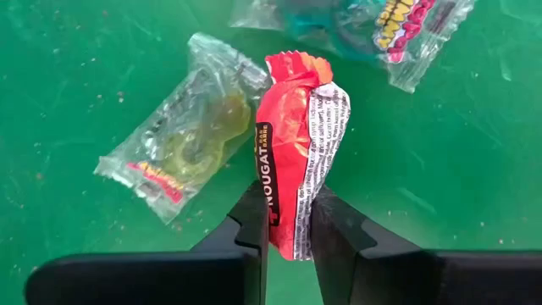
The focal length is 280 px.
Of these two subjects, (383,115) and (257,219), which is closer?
(257,219)

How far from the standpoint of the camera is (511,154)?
0.092 m

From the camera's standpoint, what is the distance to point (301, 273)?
4.68 inches

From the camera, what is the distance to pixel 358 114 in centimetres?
9.9

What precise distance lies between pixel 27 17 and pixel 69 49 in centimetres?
2.3

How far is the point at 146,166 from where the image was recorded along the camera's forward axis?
4.67 inches

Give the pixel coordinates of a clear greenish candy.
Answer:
(177,139)

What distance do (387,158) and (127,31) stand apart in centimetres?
11.1

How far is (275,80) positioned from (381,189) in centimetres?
5.7

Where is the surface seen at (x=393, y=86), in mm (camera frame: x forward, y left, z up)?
(94, -42, 22)

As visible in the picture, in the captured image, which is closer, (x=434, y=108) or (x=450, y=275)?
(x=450, y=275)

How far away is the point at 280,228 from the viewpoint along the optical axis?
88 millimetres

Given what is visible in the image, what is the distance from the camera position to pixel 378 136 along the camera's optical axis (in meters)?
0.099

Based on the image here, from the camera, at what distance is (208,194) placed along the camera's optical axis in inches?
4.64

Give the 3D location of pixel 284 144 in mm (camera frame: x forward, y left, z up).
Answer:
(83, -4, 2)

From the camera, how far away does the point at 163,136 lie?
114 mm

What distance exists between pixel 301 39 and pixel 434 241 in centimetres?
9.0

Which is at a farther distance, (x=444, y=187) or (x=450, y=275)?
(x=444, y=187)

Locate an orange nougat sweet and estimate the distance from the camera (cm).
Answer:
[298, 145], 8.2 cm
